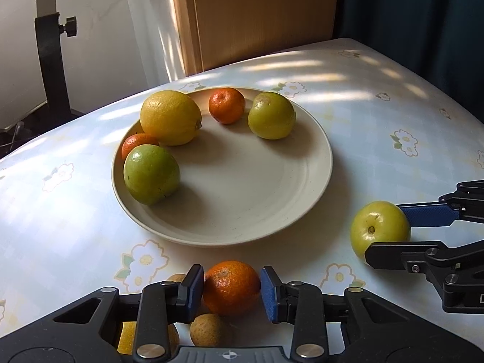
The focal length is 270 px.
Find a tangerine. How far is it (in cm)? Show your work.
Position in the image: (232, 283)
Edge pixels: (231, 260), (231, 315)
Apparent size = 315 − 260 = 55 px
Actual size ≈ 3.3 cm
Distance from the camera = focal length × actual size ÷ apparent size = 270 × 3.3 ÷ 55 = 16.2 cm
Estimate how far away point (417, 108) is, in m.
0.305
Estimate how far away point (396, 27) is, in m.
0.386
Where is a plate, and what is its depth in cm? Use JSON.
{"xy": [244, 187], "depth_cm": 23.3}
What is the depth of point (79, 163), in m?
0.271
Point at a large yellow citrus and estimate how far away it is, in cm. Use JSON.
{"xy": [170, 115], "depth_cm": 22.8}
